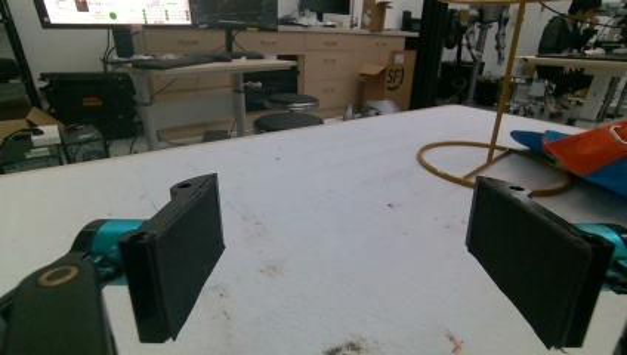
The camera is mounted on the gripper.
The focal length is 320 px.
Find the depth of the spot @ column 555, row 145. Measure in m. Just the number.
0.33
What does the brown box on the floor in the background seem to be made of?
It seems to be made of cardboard.
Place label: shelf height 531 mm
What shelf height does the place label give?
The label gives a shelf height of 531 mm.
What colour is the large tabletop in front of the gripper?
White
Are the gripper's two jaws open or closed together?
Open
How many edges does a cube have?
A cube has twelve edges.
